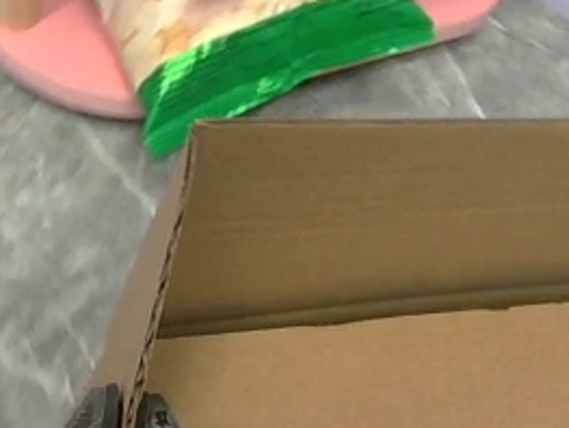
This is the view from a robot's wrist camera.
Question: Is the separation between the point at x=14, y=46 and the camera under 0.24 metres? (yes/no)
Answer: no

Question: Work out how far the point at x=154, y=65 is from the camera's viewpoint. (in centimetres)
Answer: ~43.8 centimetres

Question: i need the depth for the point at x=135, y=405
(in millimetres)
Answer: ~129 millimetres

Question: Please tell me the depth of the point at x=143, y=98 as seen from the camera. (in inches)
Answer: ~17.4 inches

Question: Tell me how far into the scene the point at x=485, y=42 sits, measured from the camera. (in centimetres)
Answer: ~65.1 centimetres

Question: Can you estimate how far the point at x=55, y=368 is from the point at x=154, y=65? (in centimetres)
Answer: ~16.2 centimetres

